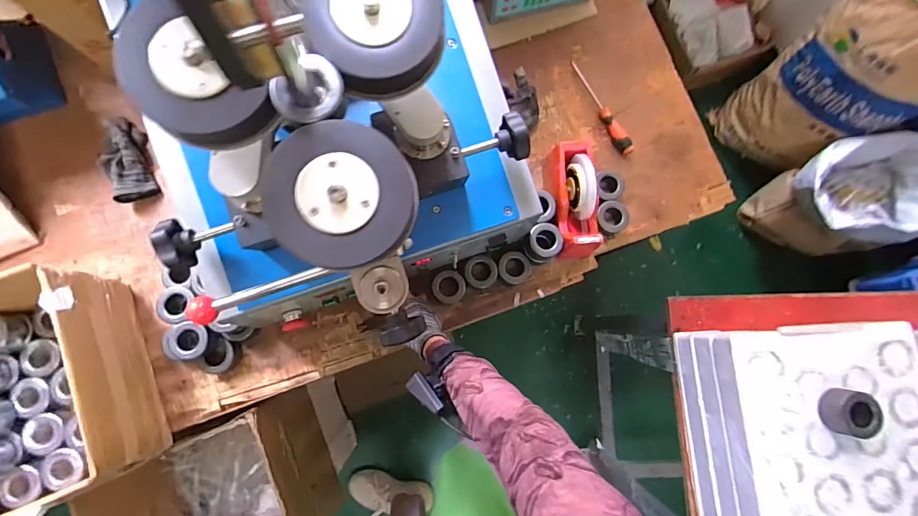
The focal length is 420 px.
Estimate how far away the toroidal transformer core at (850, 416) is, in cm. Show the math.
Edge pixels: (818, 413), (882, 413)
Actual size ~ 8.9 cm
Size in the image = 882 - 818 = 64 px
Depth = focal length * actual size / size in the image = 420 * 8.9 / 64 = 58.4 cm
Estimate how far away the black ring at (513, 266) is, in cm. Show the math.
Edge pixels: (498, 268), (532, 268)
Actual size ~ 6.4 cm
Size in the image = 532 - 498 = 34 px
Depth = focal length * actual size / size in the image = 420 * 6.4 / 34 = 79.1 cm
